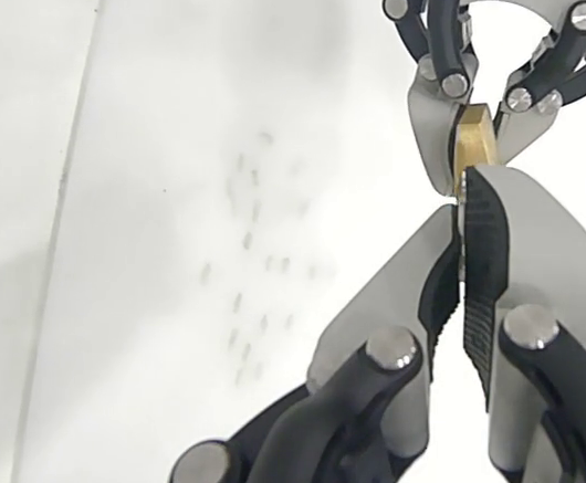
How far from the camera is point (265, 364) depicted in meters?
0.28

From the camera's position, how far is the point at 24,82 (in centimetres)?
21.1

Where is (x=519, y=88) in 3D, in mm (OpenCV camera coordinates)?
(73, -50, 161)

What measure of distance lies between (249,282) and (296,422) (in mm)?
189

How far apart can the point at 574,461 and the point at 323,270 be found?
222 millimetres

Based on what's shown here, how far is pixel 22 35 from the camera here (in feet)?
0.68

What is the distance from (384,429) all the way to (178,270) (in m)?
0.18

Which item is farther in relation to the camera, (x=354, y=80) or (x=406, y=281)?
(x=354, y=80)

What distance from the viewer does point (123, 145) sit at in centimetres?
22.9

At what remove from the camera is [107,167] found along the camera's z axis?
22.8cm

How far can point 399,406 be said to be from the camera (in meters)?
0.08

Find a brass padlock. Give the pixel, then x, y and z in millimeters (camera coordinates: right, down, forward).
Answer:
[475, 148], at (58, -29, 161)

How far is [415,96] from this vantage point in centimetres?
17.4

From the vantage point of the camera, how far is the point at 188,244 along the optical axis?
24.8 centimetres

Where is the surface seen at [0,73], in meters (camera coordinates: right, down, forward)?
(-0.102, -0.059, 0.206)

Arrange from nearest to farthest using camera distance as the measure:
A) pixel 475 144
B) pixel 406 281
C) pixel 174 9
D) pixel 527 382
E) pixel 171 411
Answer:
1. pixel 527 382
2. pixel 406 281
3. pixel 475 144
4. pixel 174 9
5. pixel 171 411

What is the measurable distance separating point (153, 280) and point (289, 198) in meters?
0.07

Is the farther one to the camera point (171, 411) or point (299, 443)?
point (171, 411)
